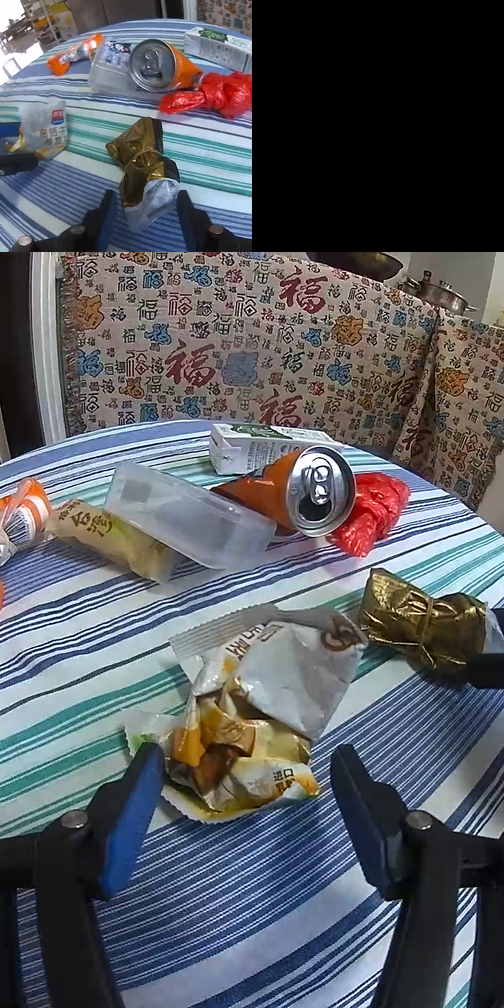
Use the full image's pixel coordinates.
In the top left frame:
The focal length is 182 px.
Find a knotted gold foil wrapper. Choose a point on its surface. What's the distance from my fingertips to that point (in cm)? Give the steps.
Where the fingertips would meet: pixel (144, 198), depth ≈ 12.9 cm
Knotted gold foil wrapper: pixel (143, 159), depth ≈ 11.2 cm
Ahead = object depth − fingertip depth = 11.2 − 12.9 = -1.7 cm
Right of the fingertips ≈ -0.1 cm
Down from the fingertips ≈ -3.0 cm
Total distance = √(ahead² + right² + down²) = √((-1.7)² + (-0.1)² + (-3.0)²) = 3.4 cm
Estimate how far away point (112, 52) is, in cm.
17.6
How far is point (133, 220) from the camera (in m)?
0.112
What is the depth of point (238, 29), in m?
0.600
